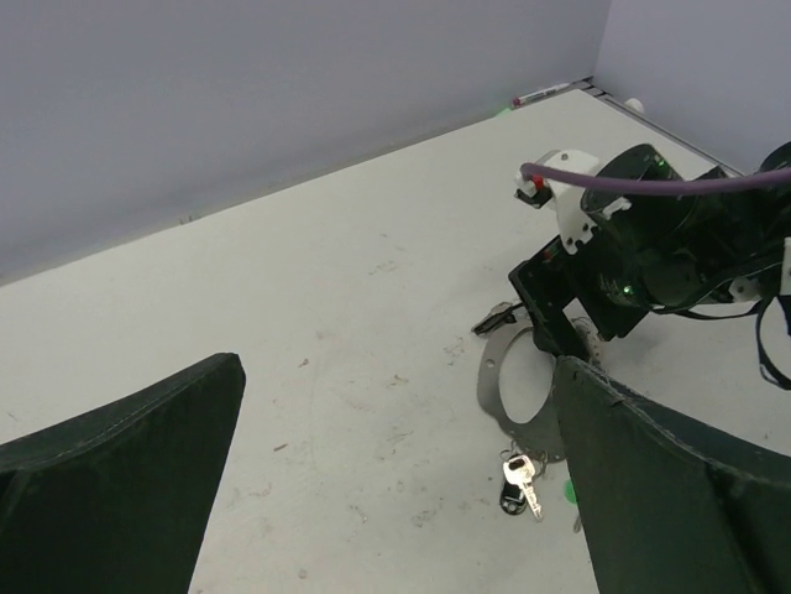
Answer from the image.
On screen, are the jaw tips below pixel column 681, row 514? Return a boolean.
false
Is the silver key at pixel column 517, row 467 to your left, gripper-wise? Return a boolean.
false
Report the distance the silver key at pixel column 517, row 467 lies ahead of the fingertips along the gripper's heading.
10.2 centimetres
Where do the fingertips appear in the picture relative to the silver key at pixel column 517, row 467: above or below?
above
